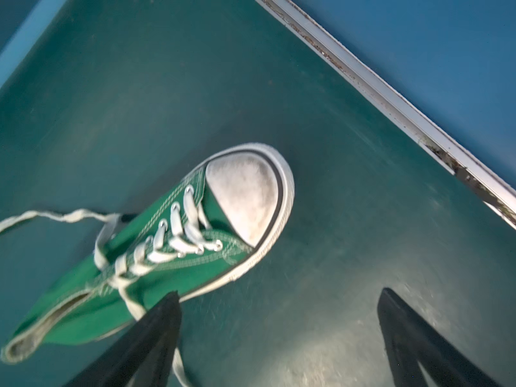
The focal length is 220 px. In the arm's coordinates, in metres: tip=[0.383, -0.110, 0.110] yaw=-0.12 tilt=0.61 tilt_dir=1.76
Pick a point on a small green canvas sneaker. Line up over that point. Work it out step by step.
Small green canvas sneaker: at (200, 237)
Spot straight below the gripper: (295, 253)
Gap right in the image ≈ -0.067 m
Gap up in the image ≈ 0.016 m
Image right, in the arm's axes = (cos(yaw), sin(yaw)) = (cos(-0.12), sin(-0.12)) = (0.993, -0.120)
Image up, in the arm's axes = (-sin(yaw), cos(yaw)) = (0.120, 0.993)
Move = gap right * image right + gap up * image up = -0.067 * (0.993, -0.120) + 0.016 * (0.120, 0.993) = (-0.065, 0.024) m
Target = tip + move = (0.383, -0.110) + (-0.065, 0.024) = (0.318, -0.086) m
Length of the move = sqrt((-0.065)^2 + 0.024^2) = 0.069 m
Lined up already (within 0.02 m)? 0.069 >= 0.02, so no
